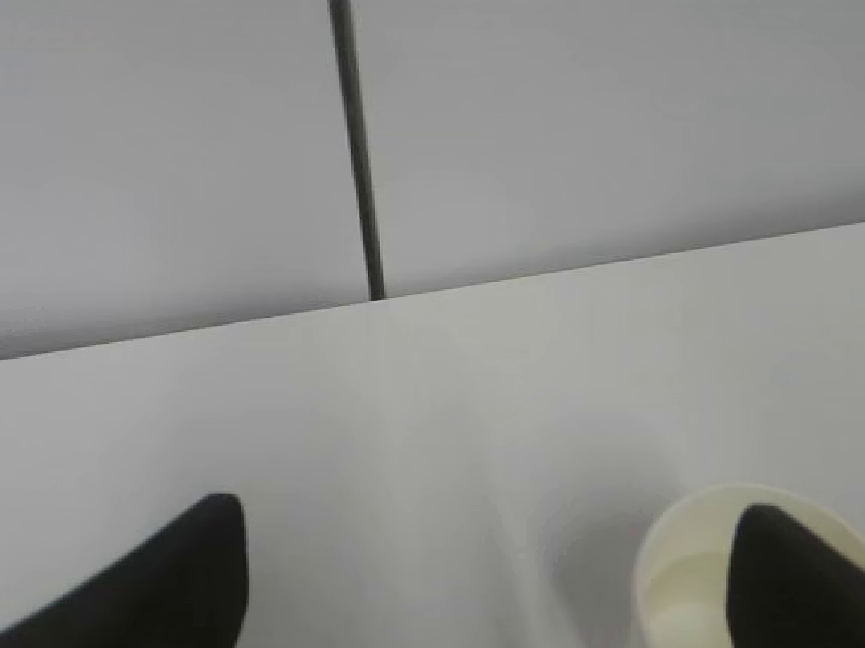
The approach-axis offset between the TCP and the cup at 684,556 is 3.8 in.
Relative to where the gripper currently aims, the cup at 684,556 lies 2.4 in to the right and 2.9 in down.
